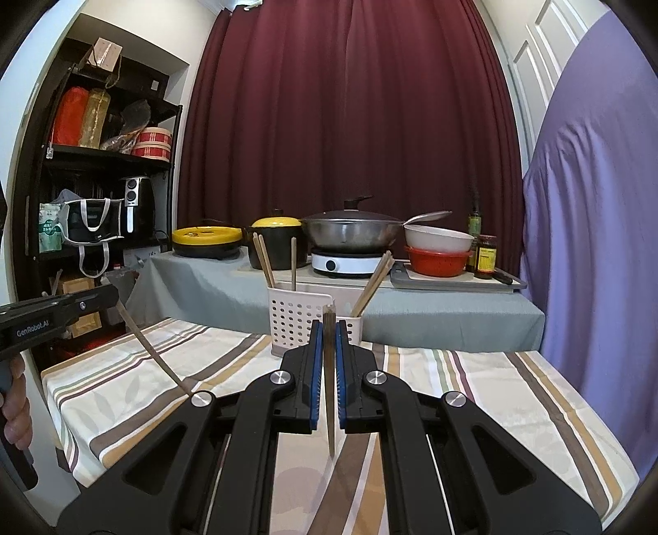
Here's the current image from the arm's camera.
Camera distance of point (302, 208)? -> 119.5 centimeters
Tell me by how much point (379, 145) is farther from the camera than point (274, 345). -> 51.1 centimeters
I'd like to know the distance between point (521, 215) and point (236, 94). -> 155.1 centimeters
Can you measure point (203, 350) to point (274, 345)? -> 16.5 centimeters
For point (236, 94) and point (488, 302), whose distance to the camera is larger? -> point (236, 94)
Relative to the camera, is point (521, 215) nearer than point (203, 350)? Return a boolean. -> false
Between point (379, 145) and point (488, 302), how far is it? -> 79.9 centimeters
